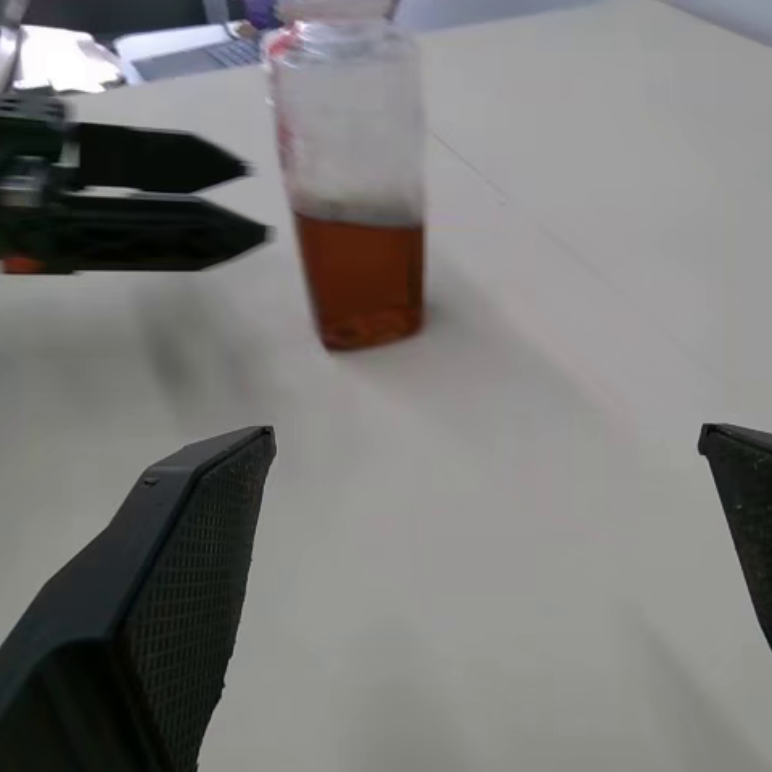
- Treating the picture as a map oriented with south at the top, which is further south: the bottle near (344, 81) or the drink near (362, 269)?
- the bottle
- Which side of the photo, top or bottom, should a crop start from so that the drink near (362, 269) disappears before the bottle near (344, 81)?
- bottom
